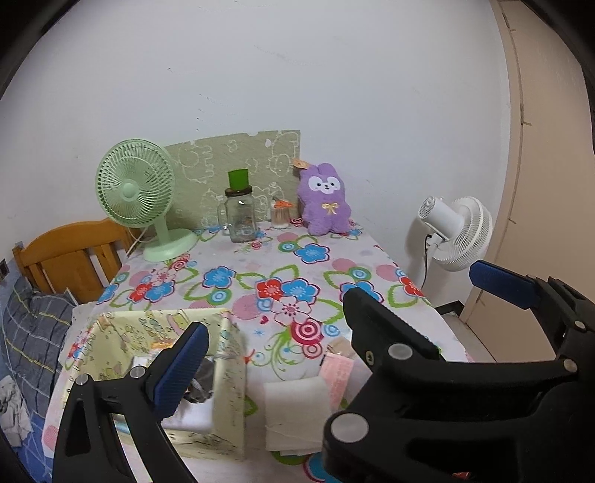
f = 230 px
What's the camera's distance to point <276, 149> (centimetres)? About 62.6 centimeters from the camera.
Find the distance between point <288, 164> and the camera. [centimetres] It's about 65.6 centimeters away.
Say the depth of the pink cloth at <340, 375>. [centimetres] 26.0 centimeters or so.
